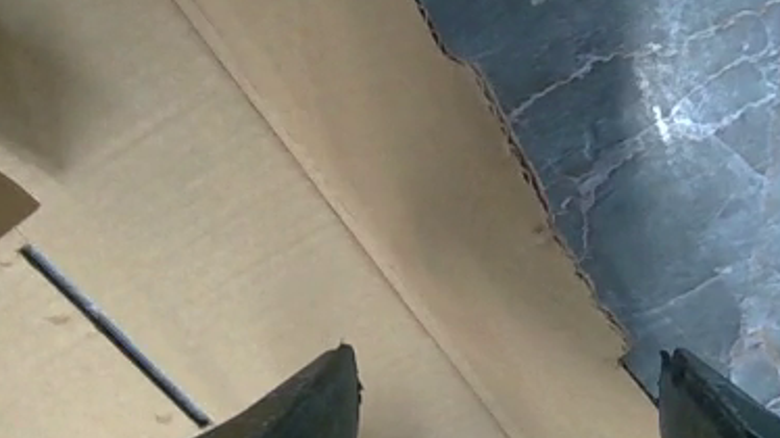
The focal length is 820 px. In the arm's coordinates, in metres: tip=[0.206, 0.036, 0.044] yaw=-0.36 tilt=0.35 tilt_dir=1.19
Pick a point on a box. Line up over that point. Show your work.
Box: pixel (147, 59)
Where the gripper would land: (504, 270)
Offset right in the image ≈ -0.067 m
Offset up in the image ≈ 0.048 m
Image right, in the arm's axes = (cos(yaw), sin(yaw)) = (cos(-0.36), sin(-0.36)) = (0.936, -0.352)
Image up, in the arm's axes = (-sin(yaw), cos(yaw)) = (0.352, 0.936)
Move = offset right × image right + offset up × image up = -0.067 × (0.936, -0.352) + 0.048 × (0.352, 0.936) = (-0.046, 0.069) m
Goal = tip + move = (0.206, 0.036) + (-0.046, 0.069) = (0.160, 0.105) m
Length of the move = √((-0.046)² + 0.069²) = 0.083 m
Already lined up (within 0.02 m)? 0.083 ≥ 0.02, so no
